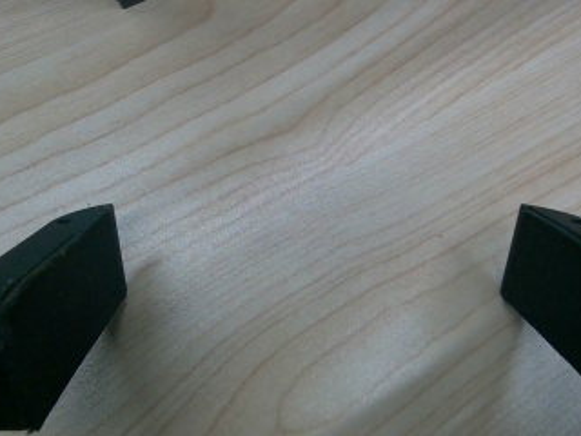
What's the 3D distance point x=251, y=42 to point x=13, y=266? 8.8cm
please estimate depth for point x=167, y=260 8.7cm
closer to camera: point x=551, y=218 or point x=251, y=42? point x=551, y=218
